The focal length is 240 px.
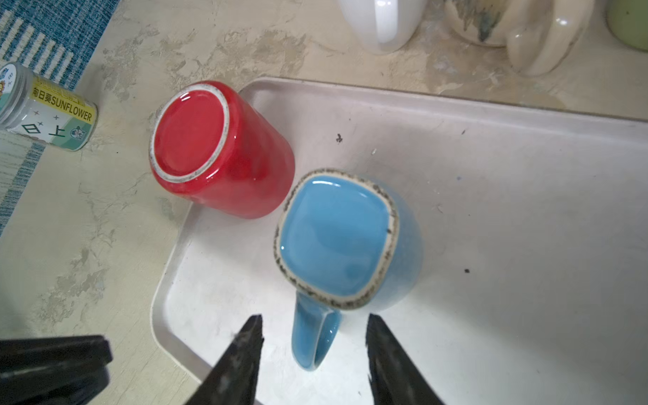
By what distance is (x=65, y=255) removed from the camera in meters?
0.310

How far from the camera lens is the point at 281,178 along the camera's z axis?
21.4 cm

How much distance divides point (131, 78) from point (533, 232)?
51.6cm

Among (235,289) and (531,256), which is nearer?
(531,256)

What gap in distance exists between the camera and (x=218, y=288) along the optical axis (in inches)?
8.97

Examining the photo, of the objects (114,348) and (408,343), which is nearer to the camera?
(408,343)

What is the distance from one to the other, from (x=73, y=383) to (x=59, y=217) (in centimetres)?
35.9

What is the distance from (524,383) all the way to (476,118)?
0.169 meters

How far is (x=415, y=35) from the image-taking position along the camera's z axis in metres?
0.226

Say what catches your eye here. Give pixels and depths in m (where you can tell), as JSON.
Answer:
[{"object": "red mug", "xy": [199, 141], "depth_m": 0.162}, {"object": "pale tray", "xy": [492, 244], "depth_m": 0.172}, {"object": "blue mug", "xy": [337, 237]}]

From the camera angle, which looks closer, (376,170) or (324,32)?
(376,170)

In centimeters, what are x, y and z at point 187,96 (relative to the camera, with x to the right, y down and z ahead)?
(-10.2, -7.3, 17.1)

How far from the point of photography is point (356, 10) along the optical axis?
17.8cm

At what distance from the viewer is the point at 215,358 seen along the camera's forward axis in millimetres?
214

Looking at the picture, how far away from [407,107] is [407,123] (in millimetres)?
13

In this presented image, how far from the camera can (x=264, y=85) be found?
26.2cm

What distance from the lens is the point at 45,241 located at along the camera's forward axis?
33.0cm

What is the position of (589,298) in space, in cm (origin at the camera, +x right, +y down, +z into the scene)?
(16.1, 5.4, 15.3)
